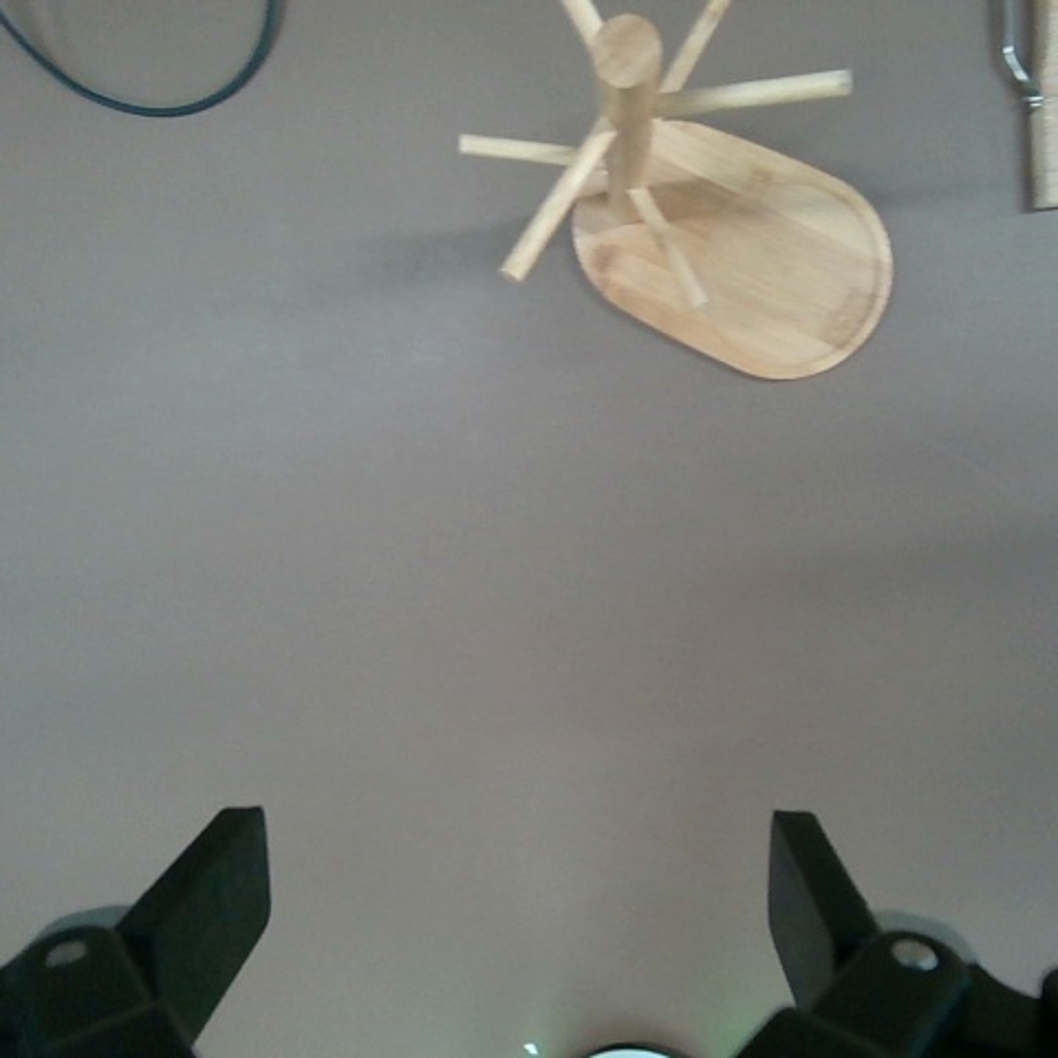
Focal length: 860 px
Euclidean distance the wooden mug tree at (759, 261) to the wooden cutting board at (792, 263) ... 22 mm
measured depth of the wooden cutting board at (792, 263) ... 572 mm
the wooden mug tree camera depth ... 573 mm
